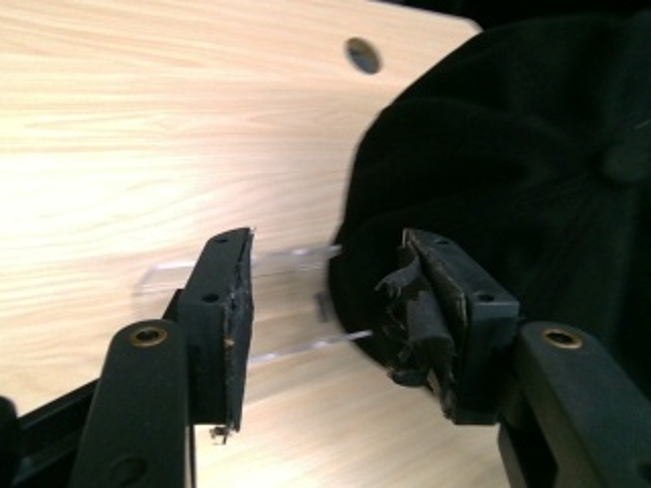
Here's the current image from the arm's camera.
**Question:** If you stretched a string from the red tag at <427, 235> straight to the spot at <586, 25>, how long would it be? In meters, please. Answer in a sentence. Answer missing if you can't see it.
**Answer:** missing

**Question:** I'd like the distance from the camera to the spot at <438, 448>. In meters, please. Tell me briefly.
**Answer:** Depth: 0.399 metres.

